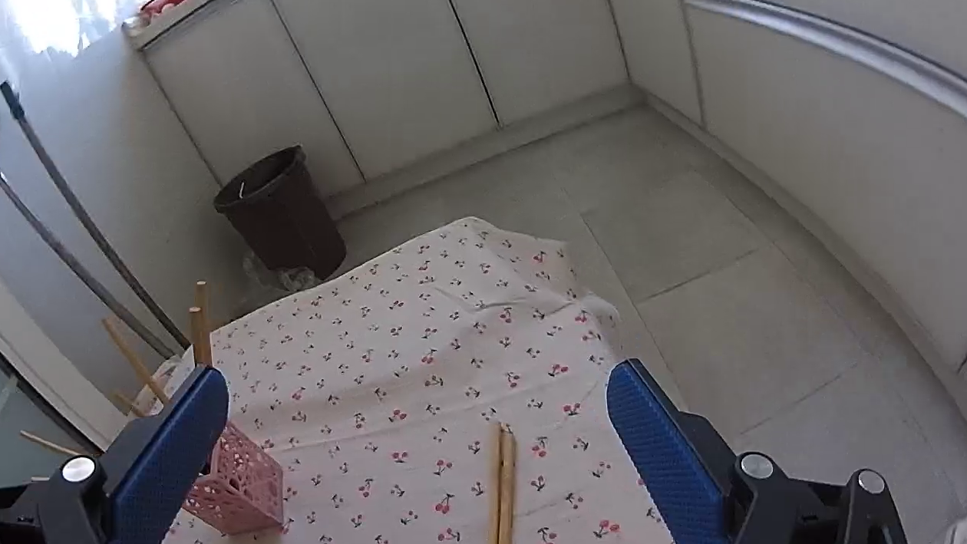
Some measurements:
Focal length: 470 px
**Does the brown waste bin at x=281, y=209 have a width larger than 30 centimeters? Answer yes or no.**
no

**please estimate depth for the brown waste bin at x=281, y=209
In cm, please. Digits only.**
105.8

